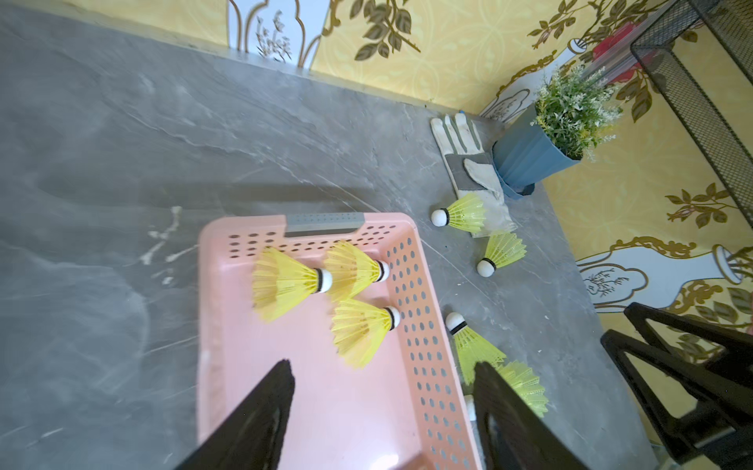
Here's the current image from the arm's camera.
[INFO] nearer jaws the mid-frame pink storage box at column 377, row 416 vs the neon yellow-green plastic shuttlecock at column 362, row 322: neon yellow-green plastic shuttlecock
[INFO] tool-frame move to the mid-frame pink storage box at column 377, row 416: 1 mm to the left, then 218 mm down, then 108 mm forward
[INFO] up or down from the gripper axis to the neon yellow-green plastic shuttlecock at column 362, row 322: down
